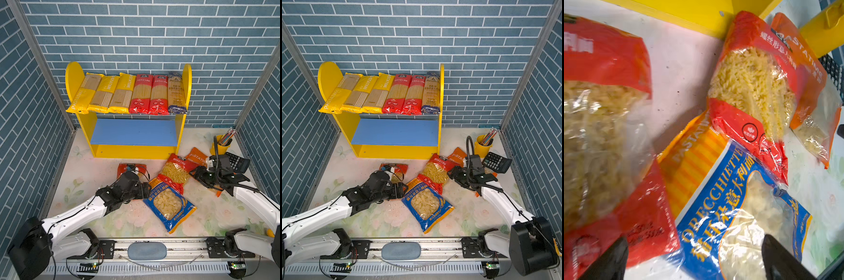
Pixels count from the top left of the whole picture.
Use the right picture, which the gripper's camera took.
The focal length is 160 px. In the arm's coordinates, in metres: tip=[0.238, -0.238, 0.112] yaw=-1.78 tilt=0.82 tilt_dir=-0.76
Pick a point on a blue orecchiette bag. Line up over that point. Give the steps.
Blue orecchiette bag: pixel (731, 216)
Spot straight below the gripper: (665, 226)
Error right in the image ≈ 0.072 m
Error up in the image ≈ 0.001 m
Image right, in the arm's axes = (cos(yaw), sin(yaw)) = (cos(-1.78), sin(-1.78)) = (-0.208, -0.978)
Image up, in the arm's axes = (-sin(yaw), cos(yaw)) = (0.978, -0.208)
Move = error right × image right + error up × image up = 0.072 × (-0.208, -0.978) + 0.001 × (0.978, -0.208) = (-0.014, -0.071) m
New position = tip + move = (0.238, -0.238) + (-0.014, -0.071) = (0.224, -0.309) m
Distance to move = √((-0.014)² + (-0.071)²) = 0.072 m
Lined up before the move (within 0.02 m)? 0.072 ≥ 0.02, so no
